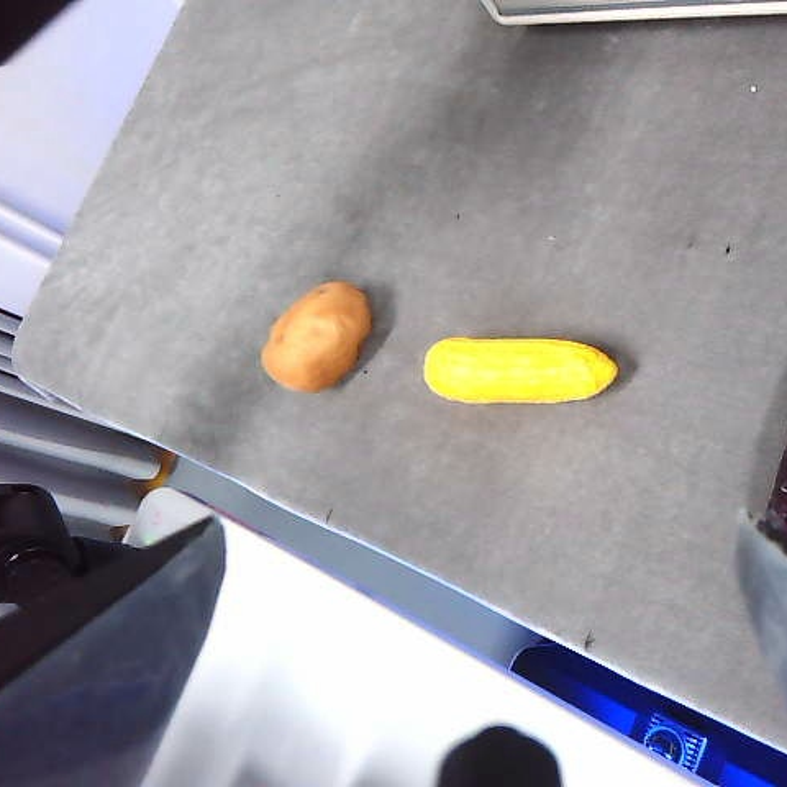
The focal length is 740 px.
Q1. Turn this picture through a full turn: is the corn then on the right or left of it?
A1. right

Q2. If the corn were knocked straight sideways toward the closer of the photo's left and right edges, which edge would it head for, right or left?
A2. right

